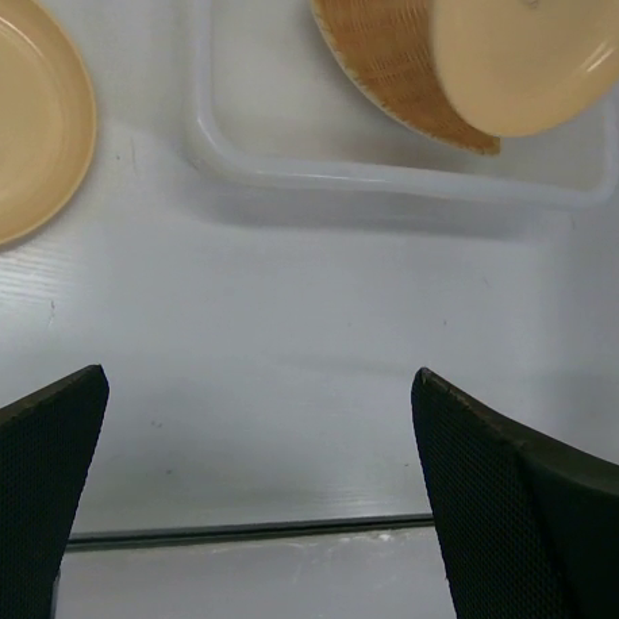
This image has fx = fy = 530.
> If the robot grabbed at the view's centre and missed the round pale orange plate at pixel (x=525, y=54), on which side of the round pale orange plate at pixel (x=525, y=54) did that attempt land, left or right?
left
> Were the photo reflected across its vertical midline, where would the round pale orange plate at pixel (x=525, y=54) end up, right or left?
left
